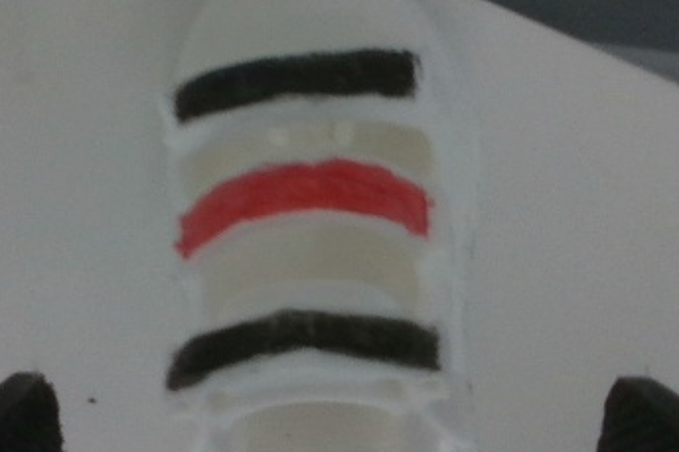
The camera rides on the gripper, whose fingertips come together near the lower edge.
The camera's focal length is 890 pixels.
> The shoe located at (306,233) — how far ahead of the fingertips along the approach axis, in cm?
4.7 cm
